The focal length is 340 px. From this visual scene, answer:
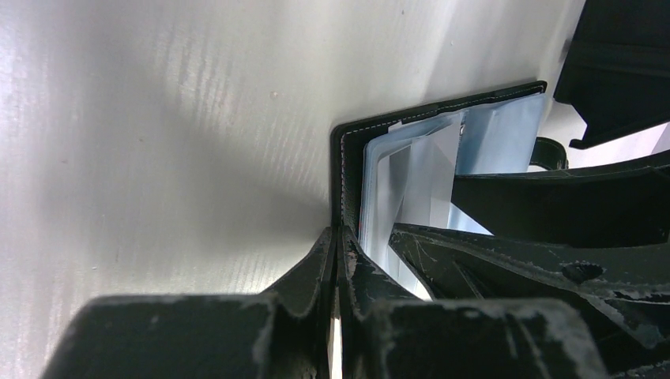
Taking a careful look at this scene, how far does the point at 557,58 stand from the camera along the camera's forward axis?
0.213m

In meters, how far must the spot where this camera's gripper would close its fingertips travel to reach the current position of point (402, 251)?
0.030

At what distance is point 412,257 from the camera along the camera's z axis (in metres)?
0.147

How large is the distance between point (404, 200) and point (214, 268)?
0.086 m

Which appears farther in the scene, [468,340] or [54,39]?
[54,39]

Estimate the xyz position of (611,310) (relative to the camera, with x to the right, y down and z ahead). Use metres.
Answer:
(0.070, 0.031, 0.087)

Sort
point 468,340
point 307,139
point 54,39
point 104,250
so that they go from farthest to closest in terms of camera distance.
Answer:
1. point 307,139
2. point 104,250
3. point 54,39
4. point 468,340

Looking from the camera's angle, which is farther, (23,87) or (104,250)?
(104,250)

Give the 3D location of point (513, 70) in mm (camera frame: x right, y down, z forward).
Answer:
(96, -66, 188)

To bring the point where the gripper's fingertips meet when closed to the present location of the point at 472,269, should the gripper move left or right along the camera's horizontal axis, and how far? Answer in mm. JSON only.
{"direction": "right", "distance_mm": 50}

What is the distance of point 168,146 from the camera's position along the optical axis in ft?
0.311

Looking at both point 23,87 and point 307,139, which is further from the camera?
point 307,139

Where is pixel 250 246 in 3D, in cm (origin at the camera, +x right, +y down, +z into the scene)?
(-3.3, 2.1, 12.6)

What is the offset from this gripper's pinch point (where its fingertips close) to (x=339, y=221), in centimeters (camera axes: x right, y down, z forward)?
(0.1, -0.5, -0.4)

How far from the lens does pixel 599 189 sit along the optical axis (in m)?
0.136

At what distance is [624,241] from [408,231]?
0.285 ft

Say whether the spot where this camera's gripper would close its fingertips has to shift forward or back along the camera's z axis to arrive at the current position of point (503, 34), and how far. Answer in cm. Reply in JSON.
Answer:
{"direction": "forward", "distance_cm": 2.0}

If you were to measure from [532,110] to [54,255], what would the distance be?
23.1 centimetres

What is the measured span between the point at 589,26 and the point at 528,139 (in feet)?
0.254

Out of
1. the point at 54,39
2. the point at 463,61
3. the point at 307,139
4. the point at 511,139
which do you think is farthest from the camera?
the point at 511,139

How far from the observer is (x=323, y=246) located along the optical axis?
0.380 feet

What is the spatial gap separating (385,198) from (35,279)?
0.117 metres

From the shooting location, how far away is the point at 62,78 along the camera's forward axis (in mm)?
76

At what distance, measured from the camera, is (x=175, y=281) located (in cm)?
11.2

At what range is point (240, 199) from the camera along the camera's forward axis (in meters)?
0.116

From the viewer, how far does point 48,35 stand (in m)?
0.072

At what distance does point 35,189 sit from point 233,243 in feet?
0.186
